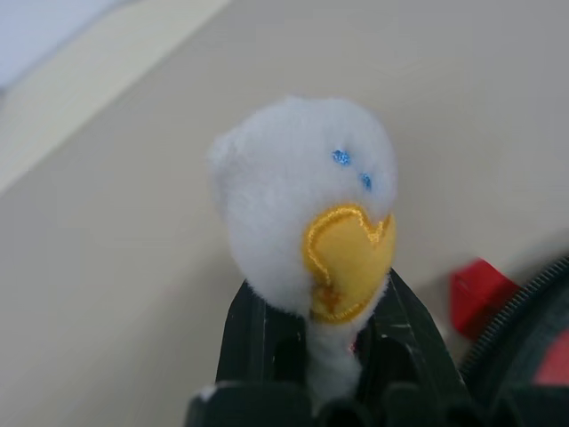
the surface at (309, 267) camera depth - 6 centimeters
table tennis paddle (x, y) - not in this picture
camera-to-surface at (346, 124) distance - 7 centimeters
